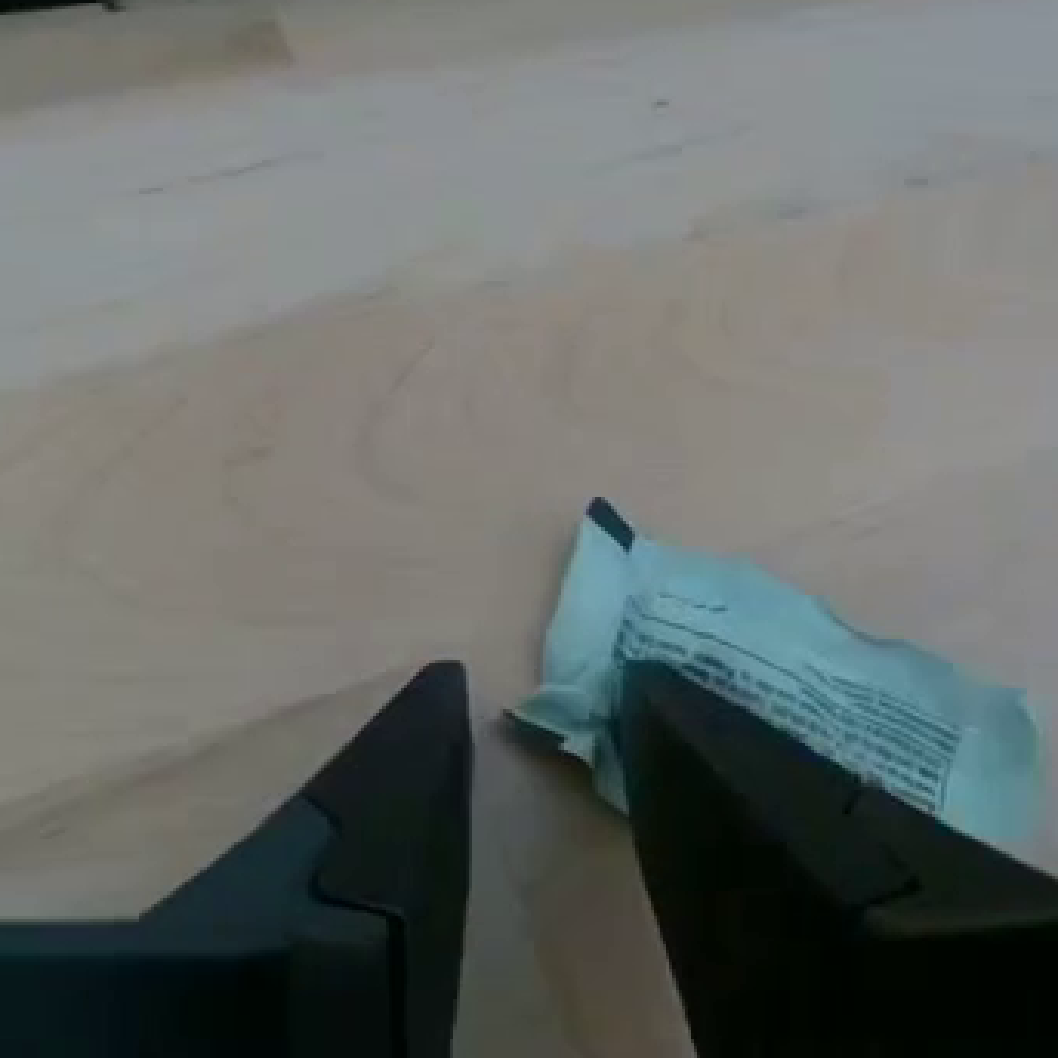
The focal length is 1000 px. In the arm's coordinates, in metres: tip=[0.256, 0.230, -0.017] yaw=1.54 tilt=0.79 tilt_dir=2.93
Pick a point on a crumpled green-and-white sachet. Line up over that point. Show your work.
Crumpled green-and-white sachet: pixel (788, 680)
Spot straight below the gripper: (535, 694)
Offset right in the image ≈ 0.020 m
Offset up in the image ≈ -0.002 m
Image right, in the arm's axes = (cos(yaw), sin(yaw)) = (cos(1.54), sin(1.54)) = (0.031, 1.000)
Image up, in the arm's axes = (-sin(yaw), cos(yaw)) = (-1.000, 0.031)
Move = offset right × image right + offset up × image up = 0.020 × (0.031, 1.000) + (-0.002) × (-1.000, 0.031) = (0.003, 0.020) m
Goal = tip + move = (0.256, 0.230) + (0.003, 0.020) = (0.259, 0.250) m
Distance to move = √(0.003² + 0.020²) = 0.02022 m
Lined up before the move (within 0.02 m)? 0.02022 ≥ 0.02, so no
